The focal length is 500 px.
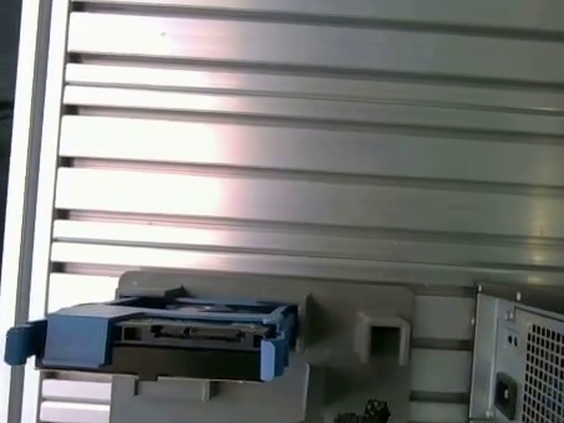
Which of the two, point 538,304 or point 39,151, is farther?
point 39,151

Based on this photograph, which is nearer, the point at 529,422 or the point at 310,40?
the point at 529,422

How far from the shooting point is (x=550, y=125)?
1.175 ft

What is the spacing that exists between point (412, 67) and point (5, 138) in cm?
118.8

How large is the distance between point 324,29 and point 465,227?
0.18 meters

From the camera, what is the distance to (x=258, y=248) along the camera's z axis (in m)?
0.37

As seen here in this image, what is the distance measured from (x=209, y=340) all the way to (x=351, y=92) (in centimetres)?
23.0

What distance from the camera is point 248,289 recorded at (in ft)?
1.19

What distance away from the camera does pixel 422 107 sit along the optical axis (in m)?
0.37

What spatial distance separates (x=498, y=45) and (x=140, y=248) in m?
0.31

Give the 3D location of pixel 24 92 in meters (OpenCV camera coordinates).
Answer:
(-0.194, -0.089, 0.395)

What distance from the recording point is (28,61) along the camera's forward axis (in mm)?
397

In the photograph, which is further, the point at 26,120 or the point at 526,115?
the point at 26,120

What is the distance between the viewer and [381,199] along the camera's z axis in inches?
14.35

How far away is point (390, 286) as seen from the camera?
1.162 feet

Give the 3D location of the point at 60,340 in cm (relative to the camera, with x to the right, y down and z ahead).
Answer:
(-9.4, 5.5, 21.5)

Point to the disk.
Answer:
(199, 339)

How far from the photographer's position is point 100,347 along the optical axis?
213mm
